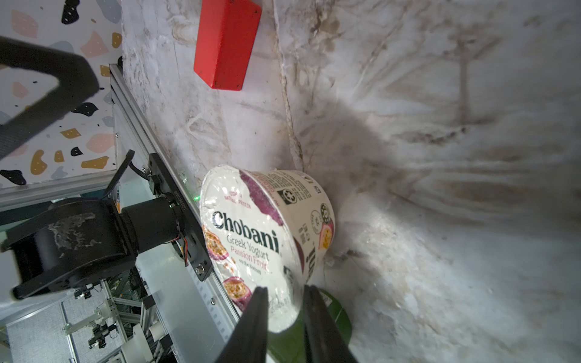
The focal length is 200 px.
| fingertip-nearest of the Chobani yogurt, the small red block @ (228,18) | Chobani yogurt |
